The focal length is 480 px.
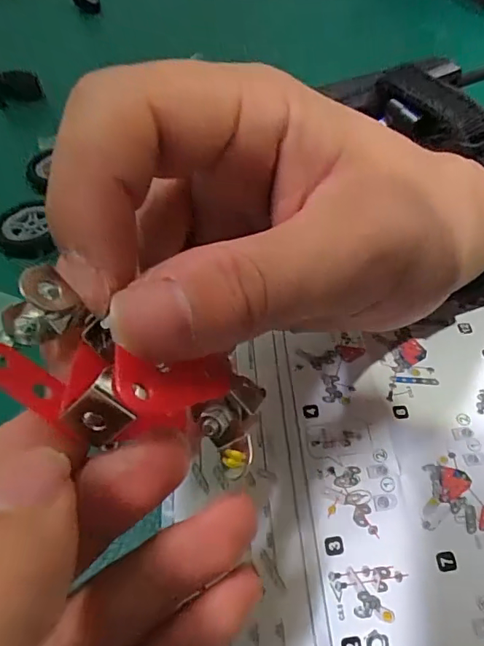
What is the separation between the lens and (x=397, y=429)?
174 millimetres

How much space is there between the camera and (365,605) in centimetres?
13.7

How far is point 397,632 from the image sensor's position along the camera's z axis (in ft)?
0.428

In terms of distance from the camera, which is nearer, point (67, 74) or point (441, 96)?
point (441, 96)

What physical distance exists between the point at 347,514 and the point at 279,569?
0.029 m

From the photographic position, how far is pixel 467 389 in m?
0.184

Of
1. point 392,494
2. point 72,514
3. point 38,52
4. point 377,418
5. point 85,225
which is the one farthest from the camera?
point 38,52

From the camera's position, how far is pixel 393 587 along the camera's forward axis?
0.139m

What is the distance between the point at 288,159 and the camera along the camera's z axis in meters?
0.127

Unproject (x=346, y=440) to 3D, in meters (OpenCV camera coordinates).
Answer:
(0.040, 0.045, 0.175)

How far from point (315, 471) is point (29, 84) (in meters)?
0.332

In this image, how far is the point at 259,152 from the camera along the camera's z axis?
4.93 inches

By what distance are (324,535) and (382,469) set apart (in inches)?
1.24

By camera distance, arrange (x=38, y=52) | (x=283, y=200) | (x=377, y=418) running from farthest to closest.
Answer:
1. (x=38, y=52)
2. (x=377, y=418)
3. (x=283, y=200)

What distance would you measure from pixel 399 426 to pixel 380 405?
1.2 cm

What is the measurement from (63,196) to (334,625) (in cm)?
13.6

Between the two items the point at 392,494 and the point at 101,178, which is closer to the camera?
the point at 101,178

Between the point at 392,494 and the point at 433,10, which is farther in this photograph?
the point at 433,10

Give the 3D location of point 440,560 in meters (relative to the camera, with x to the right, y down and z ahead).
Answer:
(0.065, 0.078, 0.141)

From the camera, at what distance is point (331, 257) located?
0.365 ft

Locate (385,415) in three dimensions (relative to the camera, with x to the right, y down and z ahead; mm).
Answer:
(57, 37, 179)

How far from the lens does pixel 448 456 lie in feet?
0.537

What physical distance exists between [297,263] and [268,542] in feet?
0.318
